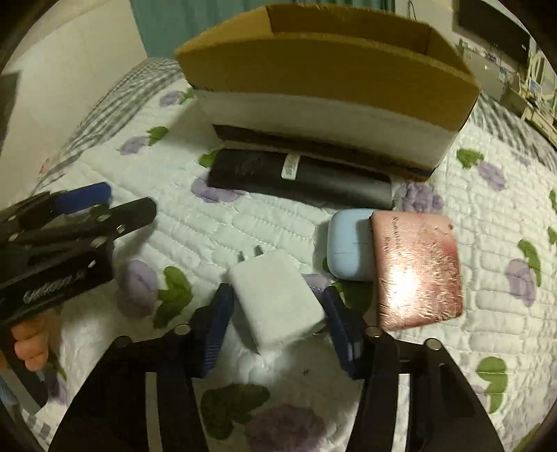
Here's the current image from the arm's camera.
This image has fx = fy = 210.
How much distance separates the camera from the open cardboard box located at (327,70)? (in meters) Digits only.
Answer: 0.097
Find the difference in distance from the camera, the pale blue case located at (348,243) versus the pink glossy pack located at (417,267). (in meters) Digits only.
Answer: 0.025
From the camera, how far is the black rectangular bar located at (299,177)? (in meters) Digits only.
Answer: 0.152
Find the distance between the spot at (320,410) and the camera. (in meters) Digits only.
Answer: 0.084
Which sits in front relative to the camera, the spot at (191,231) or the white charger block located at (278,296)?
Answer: white charger block located at (278,296)
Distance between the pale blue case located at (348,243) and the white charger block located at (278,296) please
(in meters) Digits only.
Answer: 0.052
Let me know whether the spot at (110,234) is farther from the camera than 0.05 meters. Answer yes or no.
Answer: Yes.
